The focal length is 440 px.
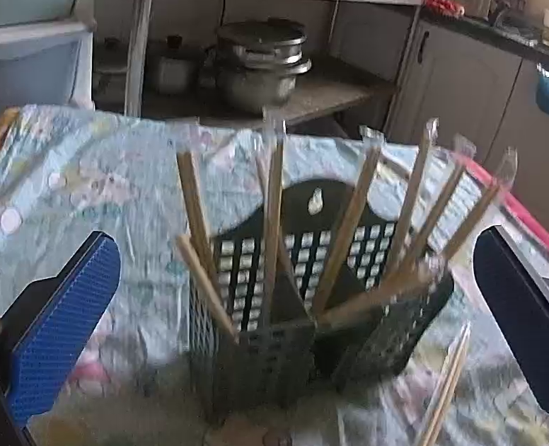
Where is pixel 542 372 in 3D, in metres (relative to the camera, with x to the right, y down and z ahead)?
(0.052, 0.033, 0.072)

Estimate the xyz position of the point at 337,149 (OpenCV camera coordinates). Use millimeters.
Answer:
(103, -119, 698)

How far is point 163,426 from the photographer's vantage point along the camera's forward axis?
286mm

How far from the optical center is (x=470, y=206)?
62.2 cm

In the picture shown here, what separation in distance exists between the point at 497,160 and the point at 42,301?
165.8cm

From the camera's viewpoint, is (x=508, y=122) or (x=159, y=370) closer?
(x=159, y=370)

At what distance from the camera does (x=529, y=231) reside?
584mm

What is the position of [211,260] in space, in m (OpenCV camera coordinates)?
(-0.042, 0.026, 0.291)

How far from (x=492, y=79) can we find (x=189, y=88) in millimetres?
1054

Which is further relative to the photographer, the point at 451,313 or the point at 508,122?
the point at 508,122

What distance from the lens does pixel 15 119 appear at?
0.53 metres

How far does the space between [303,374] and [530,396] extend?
0.764 feet

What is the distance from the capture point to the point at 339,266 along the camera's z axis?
1.044 feet

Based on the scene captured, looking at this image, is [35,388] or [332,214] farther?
[332,214]

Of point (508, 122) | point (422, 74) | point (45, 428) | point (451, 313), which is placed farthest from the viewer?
point (422, 74)

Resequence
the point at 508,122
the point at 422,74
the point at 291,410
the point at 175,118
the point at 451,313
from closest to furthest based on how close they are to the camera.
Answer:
the point at 291,410 < the point at 451,313 < the point at 175,118 < the point at 508,122 < the point at 422,74

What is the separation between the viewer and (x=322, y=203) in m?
0.30

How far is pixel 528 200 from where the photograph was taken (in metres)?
1.46

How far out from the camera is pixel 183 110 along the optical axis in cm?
101.7

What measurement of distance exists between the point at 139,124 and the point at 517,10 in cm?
177.2

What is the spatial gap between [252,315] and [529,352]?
11.16 inches

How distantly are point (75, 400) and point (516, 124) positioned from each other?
1555 millimetres

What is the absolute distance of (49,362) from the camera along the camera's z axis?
0.267 ft
